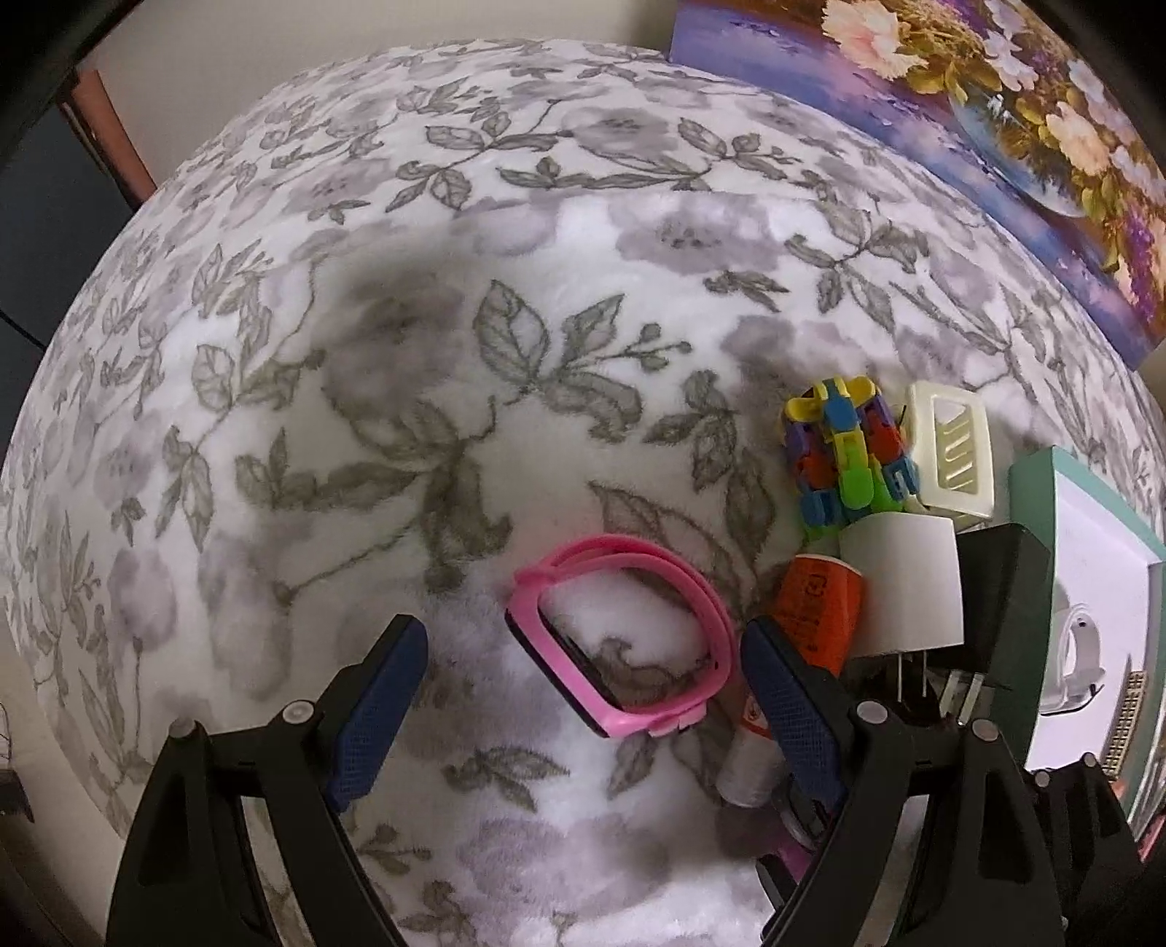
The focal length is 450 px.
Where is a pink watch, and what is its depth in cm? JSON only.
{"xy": [568, 669], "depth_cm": 10.5}
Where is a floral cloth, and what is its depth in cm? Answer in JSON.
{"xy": [455, 310], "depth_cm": 15.2}
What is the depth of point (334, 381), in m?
0.145
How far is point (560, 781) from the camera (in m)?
0.113
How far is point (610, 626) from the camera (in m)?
0.126
